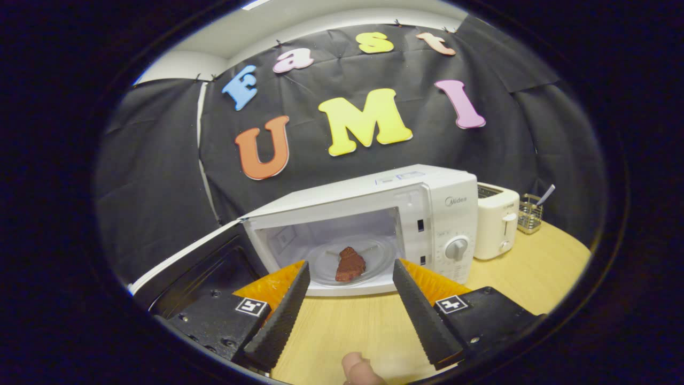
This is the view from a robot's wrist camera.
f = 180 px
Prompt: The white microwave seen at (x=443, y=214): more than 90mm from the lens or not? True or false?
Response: True

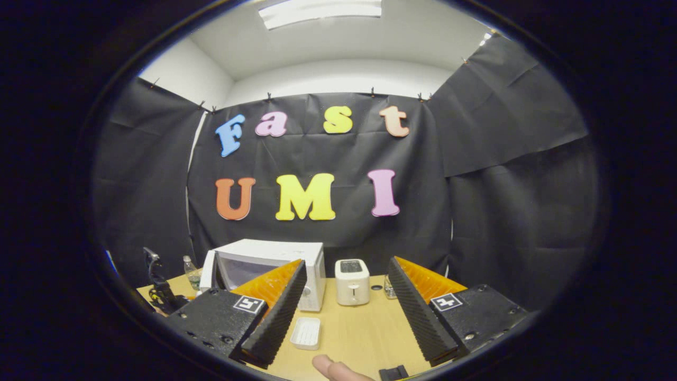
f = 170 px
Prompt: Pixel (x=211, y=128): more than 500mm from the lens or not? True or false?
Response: True

